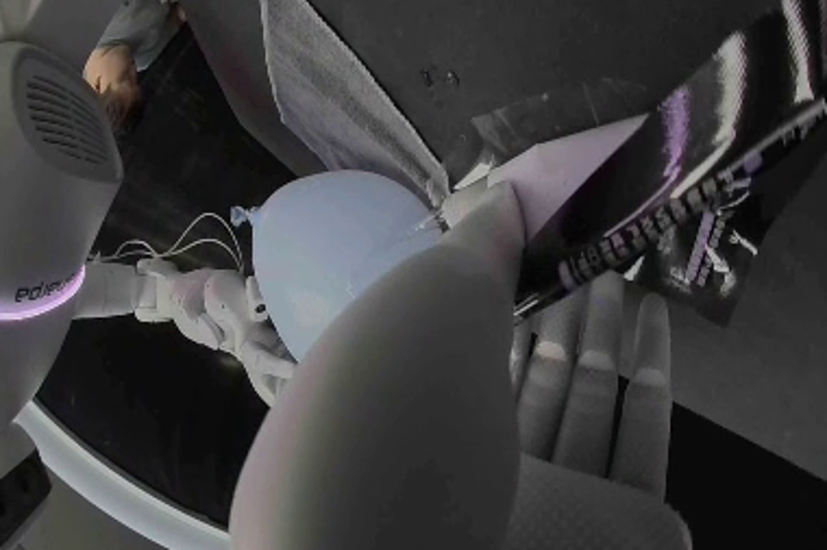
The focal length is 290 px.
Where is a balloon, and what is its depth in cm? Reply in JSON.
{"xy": [323, 240], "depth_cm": 20.8}
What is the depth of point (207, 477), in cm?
116.7
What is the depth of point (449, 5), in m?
0.097
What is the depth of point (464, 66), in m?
0.121
